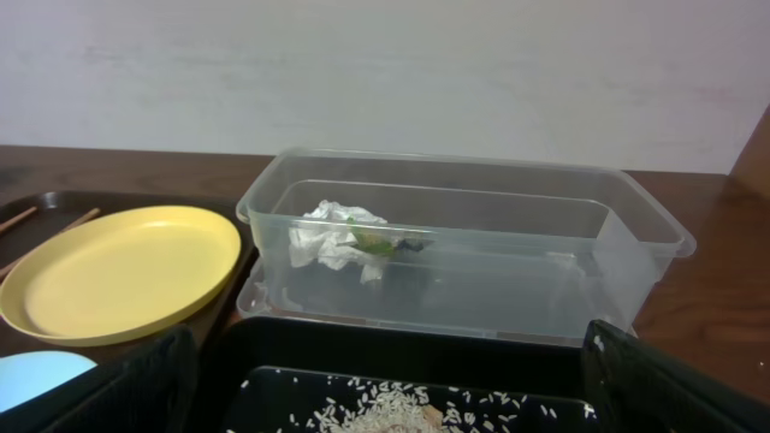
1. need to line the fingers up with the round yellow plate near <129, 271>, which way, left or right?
left
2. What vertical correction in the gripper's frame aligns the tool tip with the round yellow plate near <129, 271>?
12.6 cm down
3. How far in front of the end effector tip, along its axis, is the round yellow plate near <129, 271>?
around 23.3 cm
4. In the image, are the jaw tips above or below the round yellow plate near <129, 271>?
below
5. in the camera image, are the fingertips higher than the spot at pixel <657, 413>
yes
